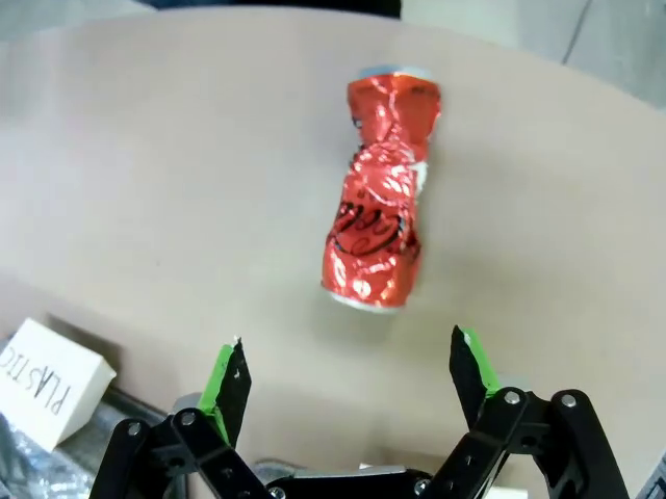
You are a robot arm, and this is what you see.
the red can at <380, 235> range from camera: 19.4 centimeters
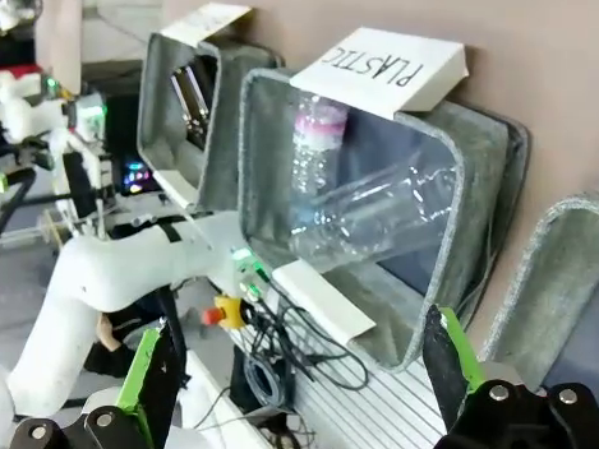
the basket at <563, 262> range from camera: 30.5 centimeters
